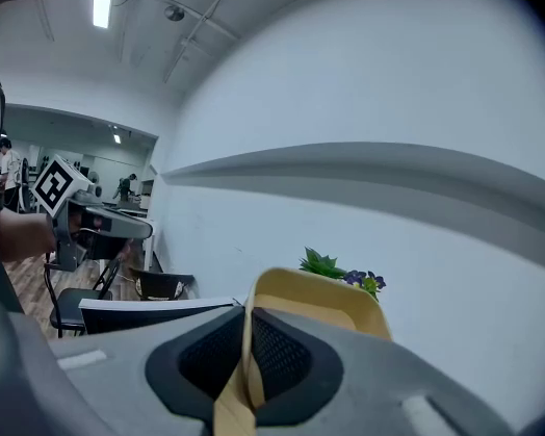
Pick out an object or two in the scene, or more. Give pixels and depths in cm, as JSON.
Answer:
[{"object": "container", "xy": [321, 292], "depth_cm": 15.2}]

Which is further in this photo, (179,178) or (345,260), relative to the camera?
(179,178)

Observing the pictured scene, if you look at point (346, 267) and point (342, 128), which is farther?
point (346, 267)

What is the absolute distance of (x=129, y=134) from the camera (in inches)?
127.25

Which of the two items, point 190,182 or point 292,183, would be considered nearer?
point 292,183

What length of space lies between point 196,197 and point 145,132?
1.848 meters

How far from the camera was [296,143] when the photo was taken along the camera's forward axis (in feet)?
1.746

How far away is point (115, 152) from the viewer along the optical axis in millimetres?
3169

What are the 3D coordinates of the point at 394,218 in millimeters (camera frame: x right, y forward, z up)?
(391, 447, 7)

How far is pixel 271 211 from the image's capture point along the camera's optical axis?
773mm

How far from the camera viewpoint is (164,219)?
2.049m

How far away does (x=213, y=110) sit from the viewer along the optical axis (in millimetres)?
1099

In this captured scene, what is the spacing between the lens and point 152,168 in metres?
2.157

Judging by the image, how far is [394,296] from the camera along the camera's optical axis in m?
0.399

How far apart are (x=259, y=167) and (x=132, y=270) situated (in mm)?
1107

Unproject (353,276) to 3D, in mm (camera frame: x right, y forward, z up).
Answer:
(205, 362, -142)

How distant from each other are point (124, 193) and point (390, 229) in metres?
4.976

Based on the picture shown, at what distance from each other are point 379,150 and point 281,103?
451 millimetres
